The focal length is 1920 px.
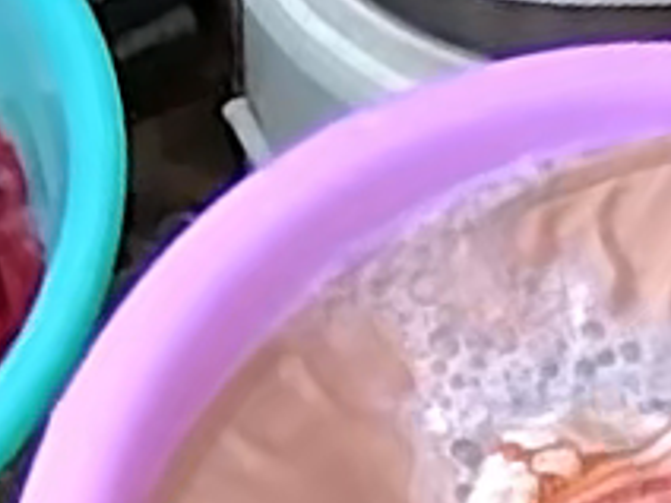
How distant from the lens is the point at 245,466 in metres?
0.480

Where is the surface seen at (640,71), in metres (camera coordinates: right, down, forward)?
(0.083, -0.049, 0.527)

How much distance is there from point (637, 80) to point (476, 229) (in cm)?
6.0

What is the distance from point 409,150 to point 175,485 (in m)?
0.107

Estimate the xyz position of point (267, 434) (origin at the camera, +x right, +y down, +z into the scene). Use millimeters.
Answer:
(-17, 46, 486)

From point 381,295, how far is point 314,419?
0.041 metres

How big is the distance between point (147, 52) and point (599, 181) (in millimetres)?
617

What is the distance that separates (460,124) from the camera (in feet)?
1.662

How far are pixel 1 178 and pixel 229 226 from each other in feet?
1.049

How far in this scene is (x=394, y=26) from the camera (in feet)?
2.433

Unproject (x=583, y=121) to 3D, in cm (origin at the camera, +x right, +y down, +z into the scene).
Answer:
(6.7, -3.5, 52.2)

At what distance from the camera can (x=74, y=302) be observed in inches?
26.42

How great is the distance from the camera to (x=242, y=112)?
0.967 m

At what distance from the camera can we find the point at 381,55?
30.09 inches

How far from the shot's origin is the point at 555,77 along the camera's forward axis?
52.2 cm

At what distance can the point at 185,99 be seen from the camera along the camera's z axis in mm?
1133

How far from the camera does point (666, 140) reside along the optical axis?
529 millimetres
